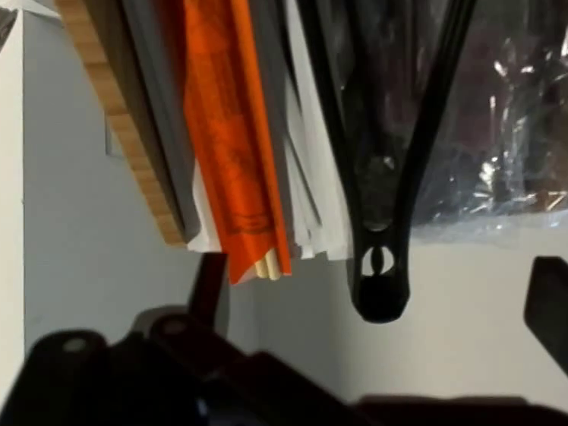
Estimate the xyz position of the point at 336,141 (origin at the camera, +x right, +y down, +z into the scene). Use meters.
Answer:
(0.018, -0.024, 0.190)

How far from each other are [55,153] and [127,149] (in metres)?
0.473

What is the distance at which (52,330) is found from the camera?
0.571 meters

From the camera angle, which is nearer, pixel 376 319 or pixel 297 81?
pixel 297 81

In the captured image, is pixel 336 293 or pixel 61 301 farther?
pixel 336 293

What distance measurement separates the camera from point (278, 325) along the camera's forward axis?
95.6 centimetres

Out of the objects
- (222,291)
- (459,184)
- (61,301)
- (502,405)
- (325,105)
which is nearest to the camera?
(502,405)

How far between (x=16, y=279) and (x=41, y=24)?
0.288 meters

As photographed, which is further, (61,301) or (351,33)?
(61,301)

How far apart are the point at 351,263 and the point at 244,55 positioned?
0.098 metres

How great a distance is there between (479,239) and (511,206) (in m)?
0.022

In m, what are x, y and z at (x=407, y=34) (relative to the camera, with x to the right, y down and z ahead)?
(0.041, -0.060, 0.188)

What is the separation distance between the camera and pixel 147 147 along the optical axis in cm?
19.1

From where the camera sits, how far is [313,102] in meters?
0.194

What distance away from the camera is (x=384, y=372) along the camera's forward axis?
2.834 feet

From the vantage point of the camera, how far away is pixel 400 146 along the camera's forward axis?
21.1cm

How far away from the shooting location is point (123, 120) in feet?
0.579

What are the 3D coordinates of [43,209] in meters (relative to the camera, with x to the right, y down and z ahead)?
(-0.257, -0.003, 0.590)

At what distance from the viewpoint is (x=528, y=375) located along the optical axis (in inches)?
30.26

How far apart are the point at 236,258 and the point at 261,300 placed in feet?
2.481

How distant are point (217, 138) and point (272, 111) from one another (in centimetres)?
2.2

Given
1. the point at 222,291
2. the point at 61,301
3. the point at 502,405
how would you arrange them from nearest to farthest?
the point at 502,405 < the point at 222,291 < the point at 61,301

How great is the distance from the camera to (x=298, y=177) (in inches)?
8.40
